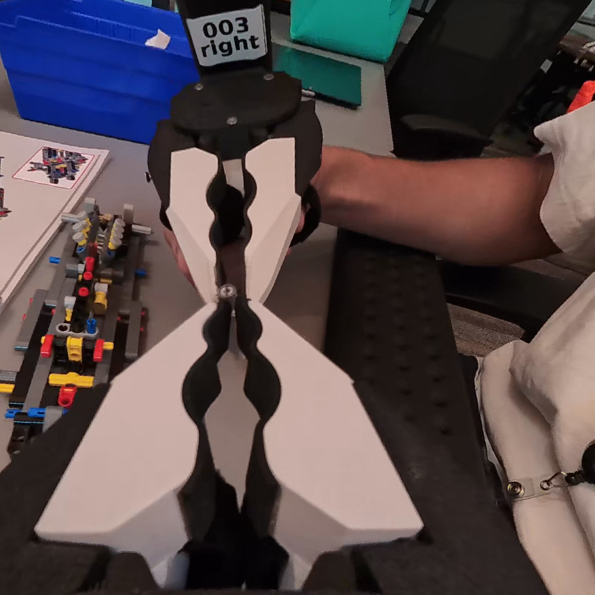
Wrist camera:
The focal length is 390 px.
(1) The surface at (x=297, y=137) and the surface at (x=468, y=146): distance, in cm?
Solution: I get 96.1 centimeters.
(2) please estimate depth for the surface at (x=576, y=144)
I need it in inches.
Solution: Looks like 13.6 inches.
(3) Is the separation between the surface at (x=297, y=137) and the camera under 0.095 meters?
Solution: nope
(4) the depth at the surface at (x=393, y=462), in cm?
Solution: I'd estimate 7.6 centimeters.
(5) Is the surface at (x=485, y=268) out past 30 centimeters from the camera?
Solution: yep
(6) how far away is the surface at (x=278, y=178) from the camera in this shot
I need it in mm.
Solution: 198 millimeters from the camera.
